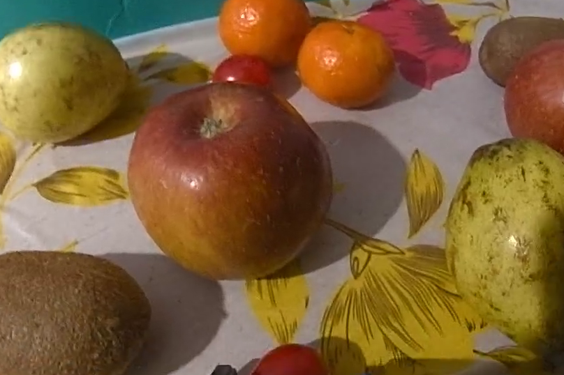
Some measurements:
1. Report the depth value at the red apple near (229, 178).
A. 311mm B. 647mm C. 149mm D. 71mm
C
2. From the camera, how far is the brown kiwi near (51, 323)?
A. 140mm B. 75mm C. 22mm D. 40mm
A
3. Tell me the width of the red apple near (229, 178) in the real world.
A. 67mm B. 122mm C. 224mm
A
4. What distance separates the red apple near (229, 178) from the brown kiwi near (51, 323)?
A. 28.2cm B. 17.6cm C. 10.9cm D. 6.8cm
D
